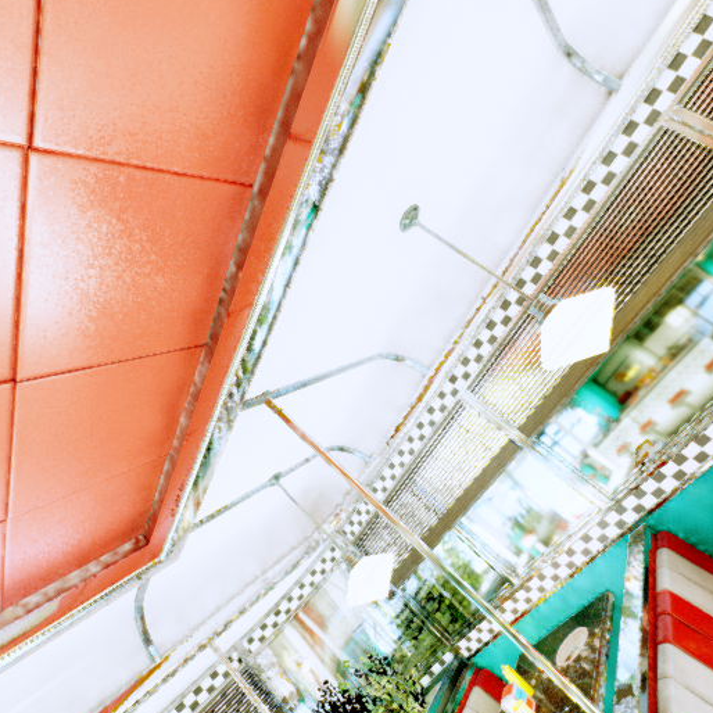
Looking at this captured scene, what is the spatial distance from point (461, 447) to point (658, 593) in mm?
1519

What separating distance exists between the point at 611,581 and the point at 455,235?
8.51 ft

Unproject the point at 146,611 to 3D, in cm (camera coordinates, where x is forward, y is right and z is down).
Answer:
(274, -132, 162)

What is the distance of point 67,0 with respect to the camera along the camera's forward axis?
893 mm

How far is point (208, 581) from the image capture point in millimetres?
3128

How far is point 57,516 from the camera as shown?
1.81 meters

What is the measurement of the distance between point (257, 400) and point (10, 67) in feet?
4.99

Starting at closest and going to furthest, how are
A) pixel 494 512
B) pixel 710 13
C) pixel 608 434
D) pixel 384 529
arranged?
pixel 710 13 < pixel 608 434 < pixel 494 512 < pixel 384 529

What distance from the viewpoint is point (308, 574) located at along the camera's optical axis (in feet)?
14.4

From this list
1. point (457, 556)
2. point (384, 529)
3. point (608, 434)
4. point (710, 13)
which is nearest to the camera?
point (710, 13)

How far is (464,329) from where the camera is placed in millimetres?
3103

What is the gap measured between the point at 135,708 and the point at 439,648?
256 centimetres

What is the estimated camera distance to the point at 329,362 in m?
2.63

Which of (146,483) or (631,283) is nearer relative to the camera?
(146,483)

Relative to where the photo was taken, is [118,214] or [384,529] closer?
[118,214]

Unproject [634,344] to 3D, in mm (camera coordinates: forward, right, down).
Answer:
(2692, 1702, -62)

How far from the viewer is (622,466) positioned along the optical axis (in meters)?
2.84

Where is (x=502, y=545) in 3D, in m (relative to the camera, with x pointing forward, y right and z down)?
(3.41, 1.16, 1.50)

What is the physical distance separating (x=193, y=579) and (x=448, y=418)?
2171mm

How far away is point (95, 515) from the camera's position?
1997 millimetres

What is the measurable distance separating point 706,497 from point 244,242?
9.72 ft

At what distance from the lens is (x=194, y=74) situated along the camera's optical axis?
1.16 metres

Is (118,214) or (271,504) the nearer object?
(118,214)
